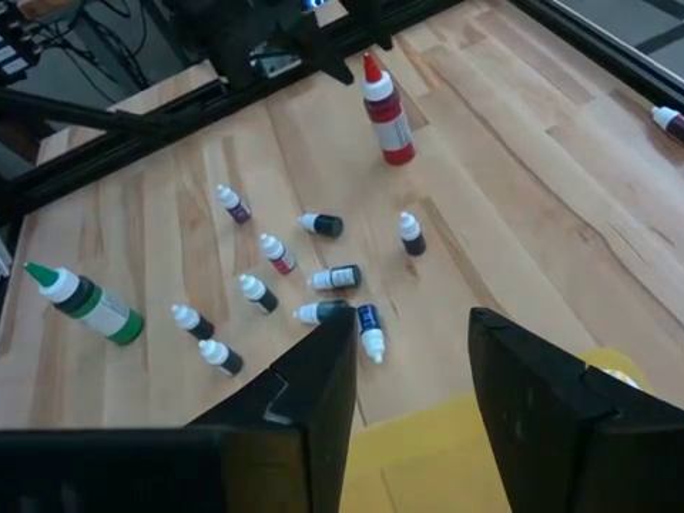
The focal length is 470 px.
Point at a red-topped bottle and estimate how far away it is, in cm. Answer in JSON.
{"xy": [382, 94], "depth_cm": 42.1}
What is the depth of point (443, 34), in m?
0.604
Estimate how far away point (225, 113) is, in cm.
63.8
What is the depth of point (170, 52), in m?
2.148
